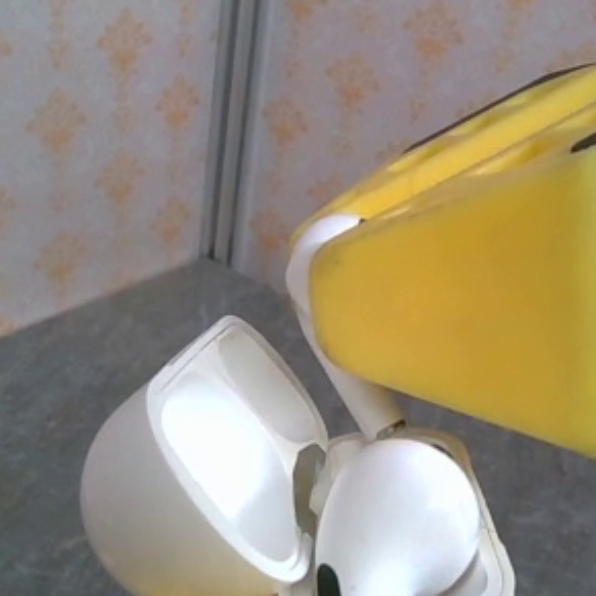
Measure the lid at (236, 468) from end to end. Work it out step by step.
Real span ~ 3.0 cm
Edge pixels: (115, 577), (312, 401)
Apparent span = sqrt((312 - 115)**2 + (577 - 401)**2) = 264 px
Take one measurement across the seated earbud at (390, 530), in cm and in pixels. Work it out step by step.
Real span ~ 1.5 cm
Edge pixels: (318, 530), (478, 530)
Apparent span = 478 - 318 = 160 px
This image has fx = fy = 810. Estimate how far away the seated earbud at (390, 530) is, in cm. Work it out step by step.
Depth = focal length * real span / apparent span = 810 * 1.5 / 160 = 7.6 cm
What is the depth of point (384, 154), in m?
0.78
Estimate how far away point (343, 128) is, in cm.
79.1
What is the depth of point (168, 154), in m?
0.80
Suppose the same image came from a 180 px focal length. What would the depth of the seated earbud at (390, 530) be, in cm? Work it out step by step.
Depth = focal length * real span / apparent span = 180 * 1.5 / 160 = 1.7 cm
